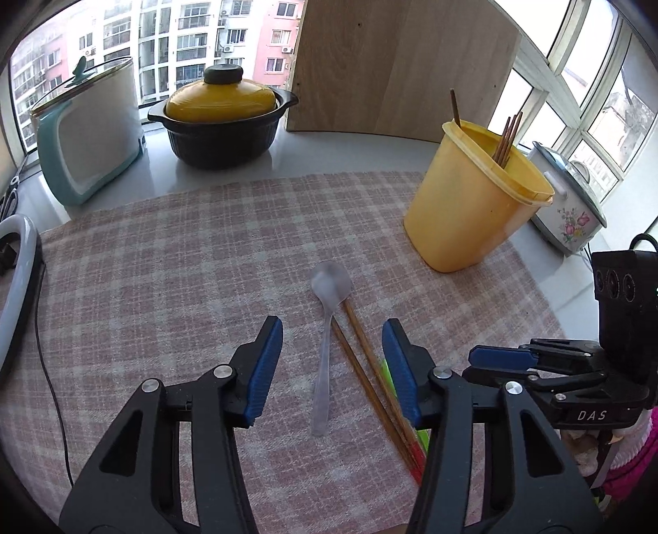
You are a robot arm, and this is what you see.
### how far away is the spot at pixel (511, 134) from the camera in this shot
228 millimeters.

### how far away is the spot at pixel (270, 242) from the camera in this shot
239 millimeters.

### how far away is the spot at pixel (184, 111) from the camera in this shot
212 millimeters.

### how far away is the spot at pixel (523, 366) from the camera in this shot
142 millimeters.

### how far away is the spot at pixel (153, 292) from the camera in this shot
179 millimeters.

### how far away is the spot at pixel (430, 335) from the camera in this shot
221 millimeters.

